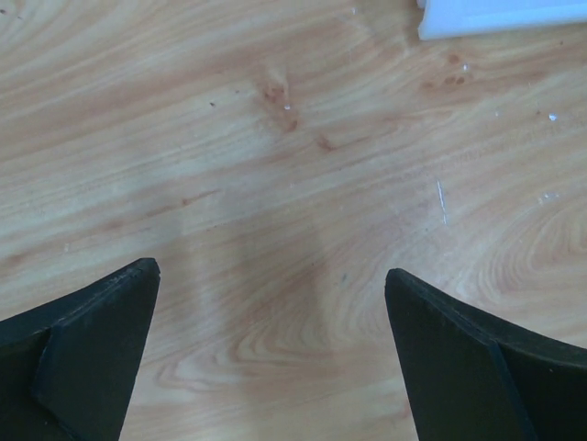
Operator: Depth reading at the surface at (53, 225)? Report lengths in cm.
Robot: approx. 19.6 cm
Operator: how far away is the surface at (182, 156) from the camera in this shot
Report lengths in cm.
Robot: approx. 19.9 cm
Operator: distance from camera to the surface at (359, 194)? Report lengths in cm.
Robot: approx. 20.3 cm
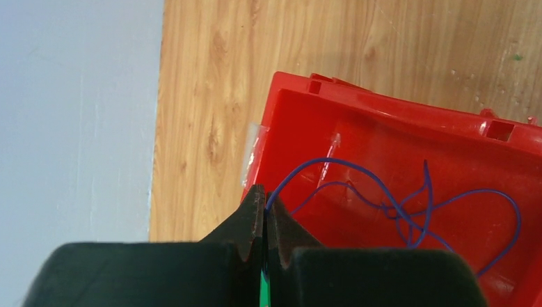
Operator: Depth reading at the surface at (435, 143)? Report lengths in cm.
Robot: approx. 19.7 cm
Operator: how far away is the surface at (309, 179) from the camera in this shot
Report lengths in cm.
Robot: approx. 24.7 cm
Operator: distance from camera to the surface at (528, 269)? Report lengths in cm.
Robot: approx. 16.4 cm
